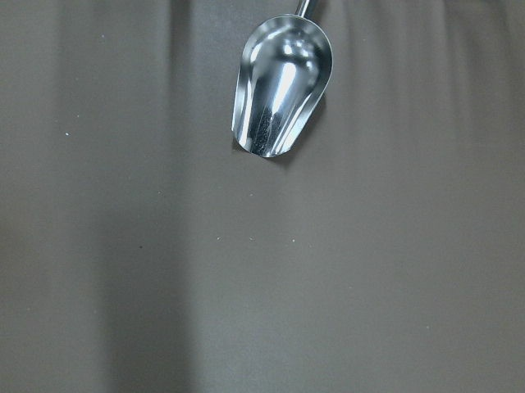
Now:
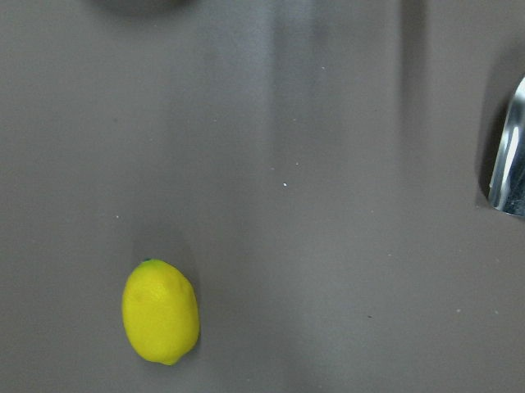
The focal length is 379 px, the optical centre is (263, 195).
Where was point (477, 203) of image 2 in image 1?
[233, 147]
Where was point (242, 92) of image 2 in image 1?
[31, 55]
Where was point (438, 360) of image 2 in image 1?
[202, 283]
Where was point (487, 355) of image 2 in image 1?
[245, 277]
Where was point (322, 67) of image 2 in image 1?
[102, 36]
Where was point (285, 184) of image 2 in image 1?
[67, 134]
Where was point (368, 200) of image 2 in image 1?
[141, 146]
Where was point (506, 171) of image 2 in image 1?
[247, 117]
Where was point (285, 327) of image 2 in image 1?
[66, 260]
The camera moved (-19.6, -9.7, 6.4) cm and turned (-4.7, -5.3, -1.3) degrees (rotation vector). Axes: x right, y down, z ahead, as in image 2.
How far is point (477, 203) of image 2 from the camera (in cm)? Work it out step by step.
Match in image 1: (233, 147)
Lens distortion: small
Corrected for the turn = (233, 147) rotated by (4.7, 5.3, 1.3) degrees = (269, 115)
Parallax in x = 269 - 477 = -208 px
Pixels from centre = 269 - 263 = 6 px
Depth = (focal length * move right - pixels from centre * move ahead) / parallax = (379 * (-19.6) - 6 * 6.4) / (-208) = (-7428.4 - 38.4) / (-208) = -7466.8 / (-208) = 35.9 cm
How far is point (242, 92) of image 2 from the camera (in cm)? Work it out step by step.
Match in image 1: (31, 55)
Lens distortion: small
Corrected for the turn = (31, 55) rotated by (4.7, 5.3, 1.3) degrees = (73, 22)
Parallax in x = 73 - 242 = -169 px
Pixels from centre = 73 - 263 = -190 px
Depth = (focal length * move right - pixels from centre * move ahead) / parallax = (379 * (-19.6) - (-190) * 6.4) / (-169) = (-7428.4 - (-1216)) / (-169) = -6212.4 / (-169) = 36.8 cm
